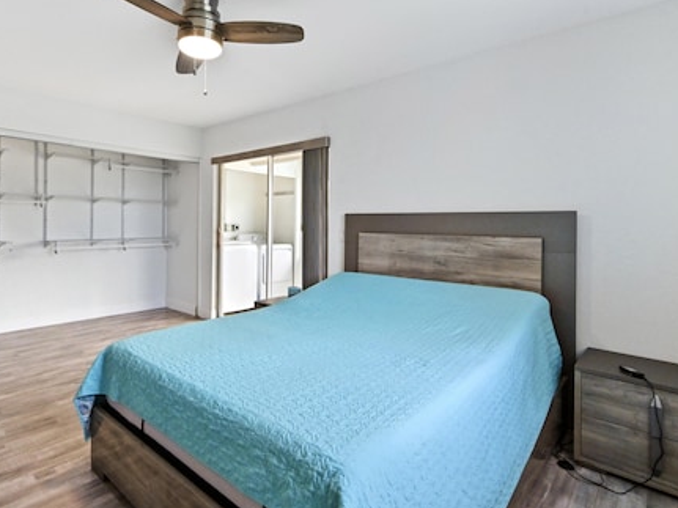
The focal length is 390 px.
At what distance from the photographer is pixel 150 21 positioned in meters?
2.16

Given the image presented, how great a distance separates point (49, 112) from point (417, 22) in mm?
3493

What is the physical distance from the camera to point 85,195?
454 cm

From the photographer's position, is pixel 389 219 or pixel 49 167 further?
pixel 49 167

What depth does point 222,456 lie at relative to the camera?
51.3 inches

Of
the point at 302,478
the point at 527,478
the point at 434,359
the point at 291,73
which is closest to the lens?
the point at 302,478

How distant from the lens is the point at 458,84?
2.90 metres

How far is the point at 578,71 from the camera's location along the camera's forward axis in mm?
2496

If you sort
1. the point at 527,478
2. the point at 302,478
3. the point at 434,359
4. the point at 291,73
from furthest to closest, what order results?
the point at 291,73, the point at 527,478, the point at 434,359, the point at 302,478

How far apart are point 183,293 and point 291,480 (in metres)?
4.61

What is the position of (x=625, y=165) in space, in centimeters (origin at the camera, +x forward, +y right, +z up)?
(240, 160, 52)

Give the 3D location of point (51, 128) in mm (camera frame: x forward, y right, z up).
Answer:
(3458, -2843, 1241)

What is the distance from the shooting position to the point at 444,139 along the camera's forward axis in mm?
2996

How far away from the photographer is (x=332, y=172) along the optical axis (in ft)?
11.8

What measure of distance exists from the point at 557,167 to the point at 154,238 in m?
4.84

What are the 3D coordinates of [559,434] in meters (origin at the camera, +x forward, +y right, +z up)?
(2.55, 1.25, -1.03)

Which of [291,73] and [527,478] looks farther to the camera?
[291,73]

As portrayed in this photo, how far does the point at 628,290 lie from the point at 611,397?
2.09ft

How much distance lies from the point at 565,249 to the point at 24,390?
384 centimetres

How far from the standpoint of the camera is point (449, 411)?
139 centimetres

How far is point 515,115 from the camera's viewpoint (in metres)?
2.72

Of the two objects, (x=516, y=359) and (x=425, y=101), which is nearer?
(x=516, y=359)

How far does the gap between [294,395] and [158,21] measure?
2265mm
